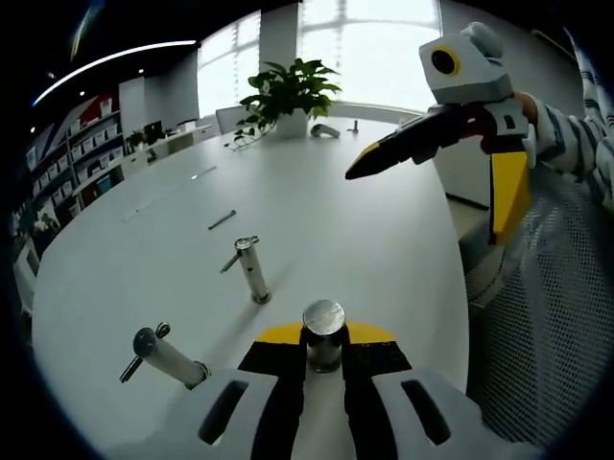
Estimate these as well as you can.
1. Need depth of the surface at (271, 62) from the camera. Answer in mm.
That's 584 millimeters.
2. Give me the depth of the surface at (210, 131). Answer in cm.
Roughly 256.1 centimeters from the viewpoint.
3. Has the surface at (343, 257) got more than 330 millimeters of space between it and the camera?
no
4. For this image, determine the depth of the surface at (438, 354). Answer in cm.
I'd say 11.9 centimeters.
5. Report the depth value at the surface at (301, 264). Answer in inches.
Somewhere near 8.0 inches.
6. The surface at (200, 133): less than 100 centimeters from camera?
no
